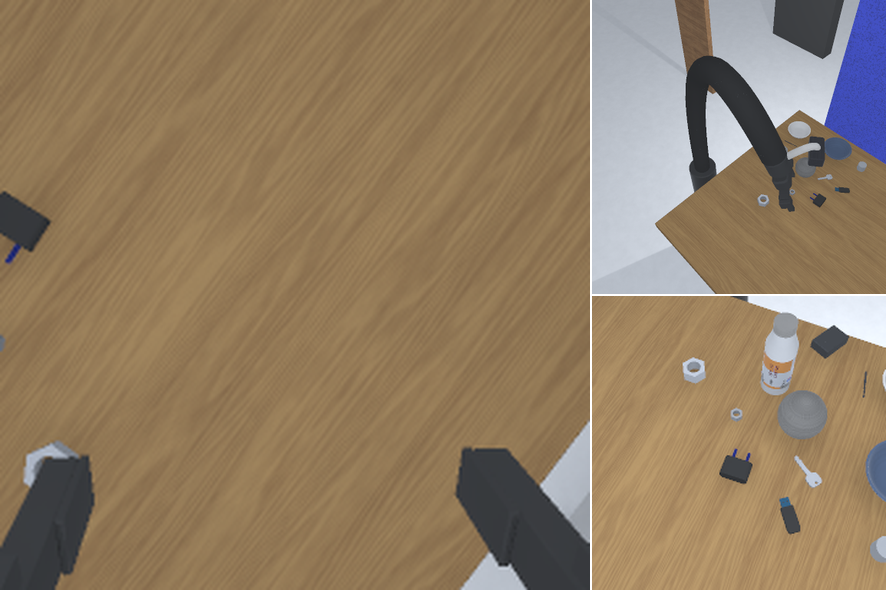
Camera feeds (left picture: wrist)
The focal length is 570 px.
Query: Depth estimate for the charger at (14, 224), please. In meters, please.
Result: 0.375 m
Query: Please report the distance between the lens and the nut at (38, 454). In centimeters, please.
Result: 36.4 cm
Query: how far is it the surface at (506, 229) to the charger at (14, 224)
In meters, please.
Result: 0.348 m
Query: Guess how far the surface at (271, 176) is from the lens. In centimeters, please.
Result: 41.8 cm
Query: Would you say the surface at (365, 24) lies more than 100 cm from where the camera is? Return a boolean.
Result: false
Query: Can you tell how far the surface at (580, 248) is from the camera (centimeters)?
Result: 44.3 cm
